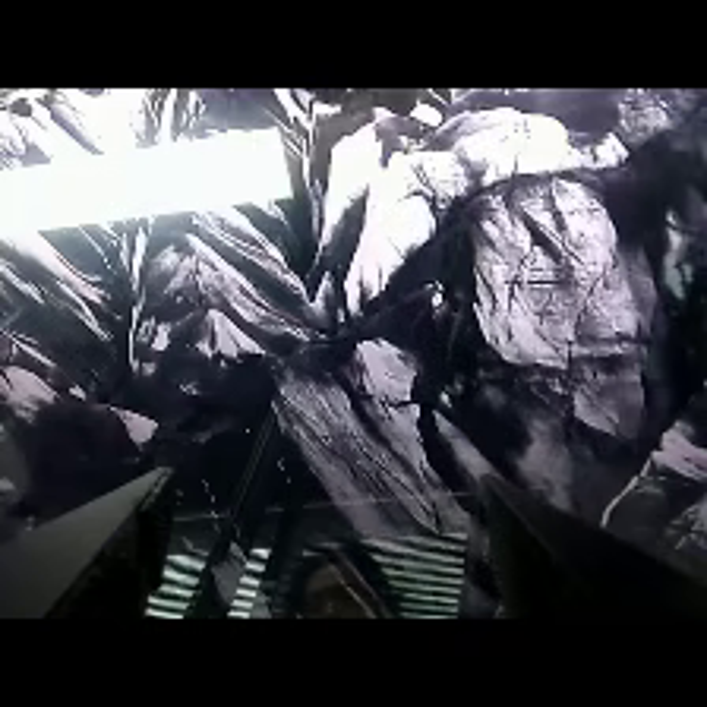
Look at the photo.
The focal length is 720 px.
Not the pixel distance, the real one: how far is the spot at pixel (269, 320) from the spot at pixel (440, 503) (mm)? Somewhere around 129 mm.
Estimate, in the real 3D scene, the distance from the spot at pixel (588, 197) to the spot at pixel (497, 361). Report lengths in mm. About 78 mm.
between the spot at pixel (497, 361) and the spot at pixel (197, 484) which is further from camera The spot at pixel (197, 484) is further.
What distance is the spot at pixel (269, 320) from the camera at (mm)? Its depth is about 330 mm.
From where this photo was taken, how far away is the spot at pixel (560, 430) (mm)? Around 336 mm.
